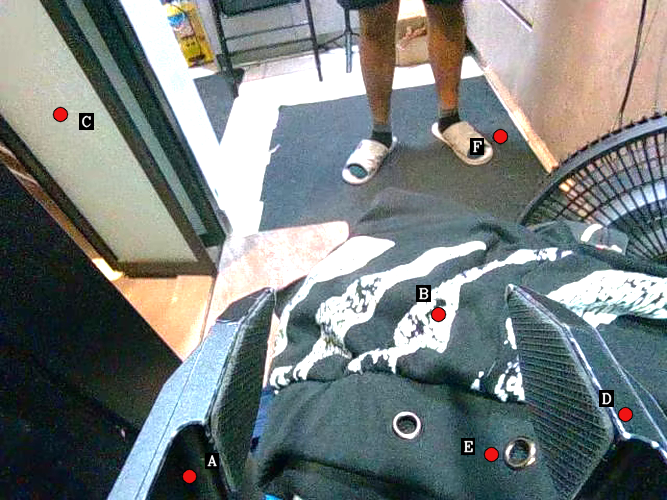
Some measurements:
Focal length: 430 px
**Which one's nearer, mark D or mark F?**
Mark D

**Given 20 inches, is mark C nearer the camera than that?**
Nope

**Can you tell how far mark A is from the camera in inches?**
Around 2.7 inches

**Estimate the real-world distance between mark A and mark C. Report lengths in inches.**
Around 37.8 inches

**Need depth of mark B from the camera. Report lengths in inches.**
Around 8.1 inches

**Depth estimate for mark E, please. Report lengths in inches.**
Around 6.0 inches

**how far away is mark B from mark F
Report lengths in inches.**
Around 49.7 inches

